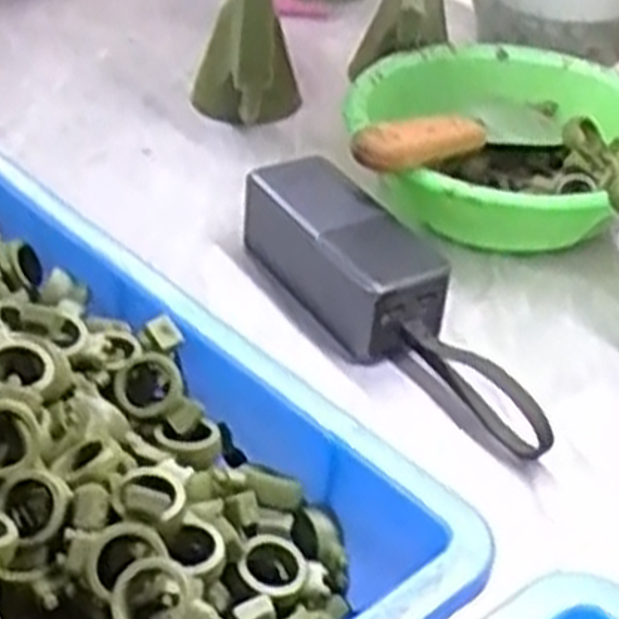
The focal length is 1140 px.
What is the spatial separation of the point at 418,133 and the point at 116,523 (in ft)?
1.103

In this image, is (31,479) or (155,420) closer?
(31,479)

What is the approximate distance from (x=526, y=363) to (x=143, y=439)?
24.5 centimetres

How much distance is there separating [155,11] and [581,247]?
1.578 ft

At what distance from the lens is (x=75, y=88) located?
0.839 m

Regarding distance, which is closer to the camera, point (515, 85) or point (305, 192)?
point (305, 192)

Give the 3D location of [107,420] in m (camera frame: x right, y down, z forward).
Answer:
(-0.077, 0.042, 0.439)

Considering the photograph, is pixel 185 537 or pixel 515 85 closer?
pixel 185 537

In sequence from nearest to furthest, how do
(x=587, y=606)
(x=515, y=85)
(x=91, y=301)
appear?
(x=587, y=606)
(x=91, y=301)
(x=515, y=85)

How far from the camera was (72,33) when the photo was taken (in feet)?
2.953

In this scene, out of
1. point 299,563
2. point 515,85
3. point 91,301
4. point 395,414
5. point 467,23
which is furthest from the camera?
point 467,23

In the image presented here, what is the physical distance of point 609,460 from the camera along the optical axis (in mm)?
555

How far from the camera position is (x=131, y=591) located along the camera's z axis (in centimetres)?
37.2

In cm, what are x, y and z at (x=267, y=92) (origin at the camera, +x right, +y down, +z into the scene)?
(-2.7, -13.6, 71.3)

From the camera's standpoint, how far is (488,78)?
0.770 meters

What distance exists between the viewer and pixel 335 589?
1.410ft

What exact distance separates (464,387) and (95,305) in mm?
185

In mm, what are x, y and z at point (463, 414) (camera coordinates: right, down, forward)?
(76, 52, 568)

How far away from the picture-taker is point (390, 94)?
0.747m

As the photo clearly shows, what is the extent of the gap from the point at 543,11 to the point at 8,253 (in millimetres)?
490

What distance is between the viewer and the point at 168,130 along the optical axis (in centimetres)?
78.5

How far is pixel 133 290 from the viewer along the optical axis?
0.515 meters

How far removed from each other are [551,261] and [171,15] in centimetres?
47.6
